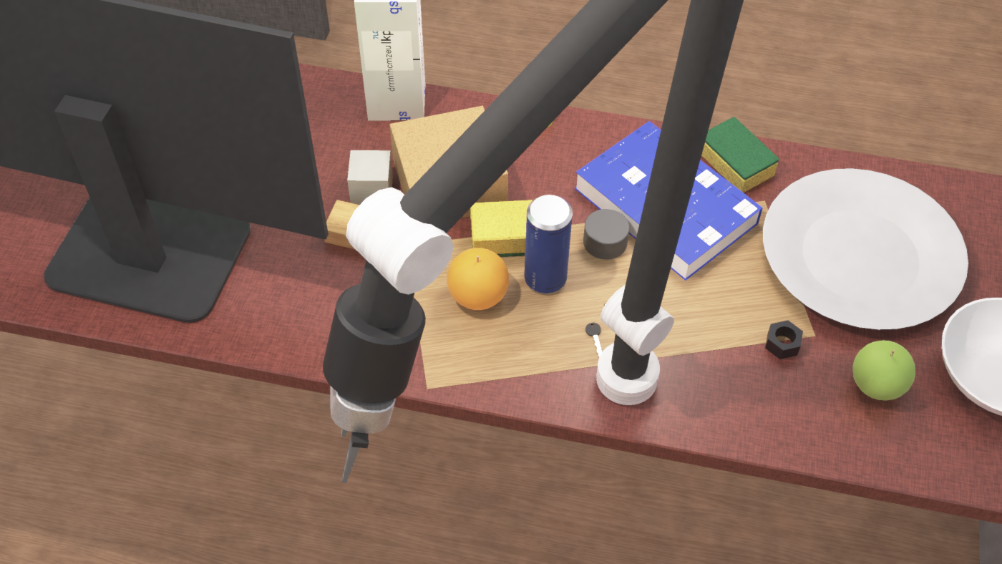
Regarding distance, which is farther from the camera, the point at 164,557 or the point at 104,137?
the point at 164,557

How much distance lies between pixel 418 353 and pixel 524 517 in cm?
70.7

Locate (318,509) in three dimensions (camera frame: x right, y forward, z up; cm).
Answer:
(-31.1, 207.6, -38.7)

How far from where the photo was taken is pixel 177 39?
1192 mm

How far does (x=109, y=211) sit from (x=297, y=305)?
245mm

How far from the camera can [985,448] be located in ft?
4.536

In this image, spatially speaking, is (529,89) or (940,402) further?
(940,402)

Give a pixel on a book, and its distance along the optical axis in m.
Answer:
[706, 210], 1.539 m

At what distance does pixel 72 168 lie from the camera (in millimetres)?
1422

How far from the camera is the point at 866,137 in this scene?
2.585 meters

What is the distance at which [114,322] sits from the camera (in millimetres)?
1475

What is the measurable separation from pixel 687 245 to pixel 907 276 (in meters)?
0.278

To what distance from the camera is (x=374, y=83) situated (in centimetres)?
161.4

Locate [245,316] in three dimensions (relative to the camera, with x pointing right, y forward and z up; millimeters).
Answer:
(-310, 1481, -42)

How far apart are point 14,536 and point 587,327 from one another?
1.145 meters

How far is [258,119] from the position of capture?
125.8 centimetres

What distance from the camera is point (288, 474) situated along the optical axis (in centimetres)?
211.4

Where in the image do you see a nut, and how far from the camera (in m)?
(787, 332), 1.460 m

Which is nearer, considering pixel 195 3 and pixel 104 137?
pixel 104 137
